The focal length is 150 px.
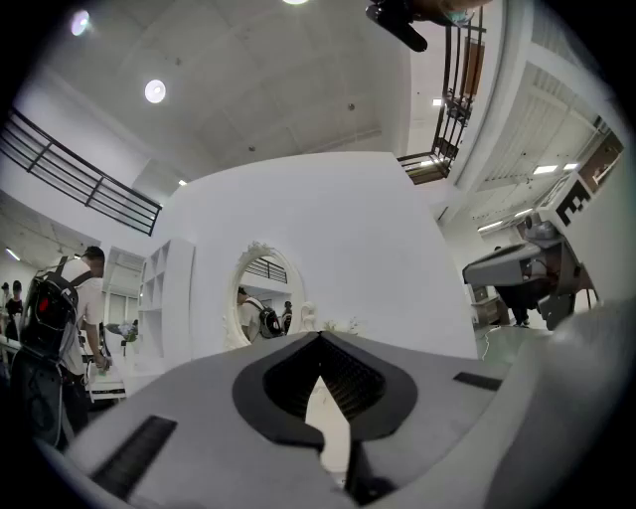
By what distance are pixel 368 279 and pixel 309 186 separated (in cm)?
75.9

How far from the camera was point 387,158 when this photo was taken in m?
0.914

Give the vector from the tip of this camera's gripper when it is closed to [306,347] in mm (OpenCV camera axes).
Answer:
(-16, 7, -22)

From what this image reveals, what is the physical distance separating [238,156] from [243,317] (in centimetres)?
519.7

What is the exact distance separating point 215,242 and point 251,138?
4.336 metres

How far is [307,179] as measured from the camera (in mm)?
1055

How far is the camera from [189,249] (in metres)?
1.184

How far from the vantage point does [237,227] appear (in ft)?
3.681

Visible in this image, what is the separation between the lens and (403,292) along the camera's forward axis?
626mm

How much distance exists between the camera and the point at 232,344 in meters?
0.759

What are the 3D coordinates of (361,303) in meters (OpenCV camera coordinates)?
(0.198, 0.231, 0.670)

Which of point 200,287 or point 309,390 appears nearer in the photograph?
point 309,390

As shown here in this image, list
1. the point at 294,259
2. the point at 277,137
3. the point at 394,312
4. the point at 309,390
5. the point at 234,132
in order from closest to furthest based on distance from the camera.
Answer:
the point at 309,390 < the point at 394,312 < the point at 294,259 < the point at 234,132 < the point at 277,137

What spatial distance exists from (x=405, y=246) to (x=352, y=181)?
1.789 ft

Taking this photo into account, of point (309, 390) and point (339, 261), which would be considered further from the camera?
point (339, 261)

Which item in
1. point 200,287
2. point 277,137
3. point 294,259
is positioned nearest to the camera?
point 294,259

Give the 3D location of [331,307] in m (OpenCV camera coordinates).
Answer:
(0.061, 0.260, 0.706)

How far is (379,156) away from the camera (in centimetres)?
93.9

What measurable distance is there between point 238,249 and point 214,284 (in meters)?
0.342

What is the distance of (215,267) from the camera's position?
105.8 centimetres

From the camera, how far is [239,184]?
1.346 meters

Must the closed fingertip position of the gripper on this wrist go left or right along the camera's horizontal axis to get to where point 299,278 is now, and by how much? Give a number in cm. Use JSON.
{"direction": "left", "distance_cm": 11.0}

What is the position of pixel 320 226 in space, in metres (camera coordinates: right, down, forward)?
(0.010, -0.168, 0.878)

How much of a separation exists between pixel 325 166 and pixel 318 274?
2.719 ft

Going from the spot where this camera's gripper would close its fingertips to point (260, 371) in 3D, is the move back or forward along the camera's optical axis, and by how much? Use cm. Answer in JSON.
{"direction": "back", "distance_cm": 5.6}

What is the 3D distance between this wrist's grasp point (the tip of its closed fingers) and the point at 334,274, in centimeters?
65.2

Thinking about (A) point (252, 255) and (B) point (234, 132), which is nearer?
(A) point (252, 255)
